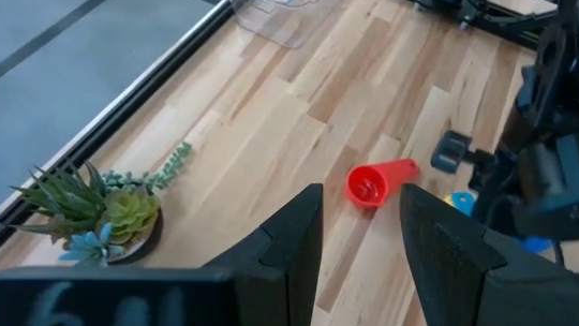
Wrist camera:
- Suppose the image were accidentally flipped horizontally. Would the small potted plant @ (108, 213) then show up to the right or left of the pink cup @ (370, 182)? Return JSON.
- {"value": "right"}
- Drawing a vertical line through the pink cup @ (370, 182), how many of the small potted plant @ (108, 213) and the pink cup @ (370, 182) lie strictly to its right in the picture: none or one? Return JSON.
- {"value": "none"}
